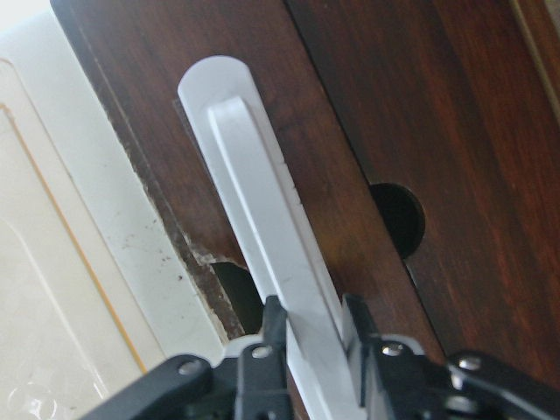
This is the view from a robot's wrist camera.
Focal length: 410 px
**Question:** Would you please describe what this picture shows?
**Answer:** A dark gripper reaches around a long white bar with a rounded end, in front of dark brown wooden panels with cut-out holes, with a pale, glossy surface on the left.

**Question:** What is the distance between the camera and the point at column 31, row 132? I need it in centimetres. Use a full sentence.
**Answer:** The depth of the point at column 31, row 132 is 18.4 centimeters.

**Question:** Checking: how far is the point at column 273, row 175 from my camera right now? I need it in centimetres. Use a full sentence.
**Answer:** The point at column 273, row 175 lies at roughly 15.0 centimeters from the camera.

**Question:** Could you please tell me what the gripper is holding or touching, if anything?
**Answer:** The gripper's fingers are around a long white bar with a rounded end.

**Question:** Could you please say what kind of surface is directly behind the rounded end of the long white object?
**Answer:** Dark brown wood

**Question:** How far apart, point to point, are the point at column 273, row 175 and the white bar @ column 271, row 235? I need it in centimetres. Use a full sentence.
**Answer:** The Euclidean distance from the point at column 273, row 175 to the white bar @ column 271, row 235 measures 2.2 centimeters.

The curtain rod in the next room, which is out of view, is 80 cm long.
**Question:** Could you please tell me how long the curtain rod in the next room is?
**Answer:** The curtain rod in the next room is 80 cm long.

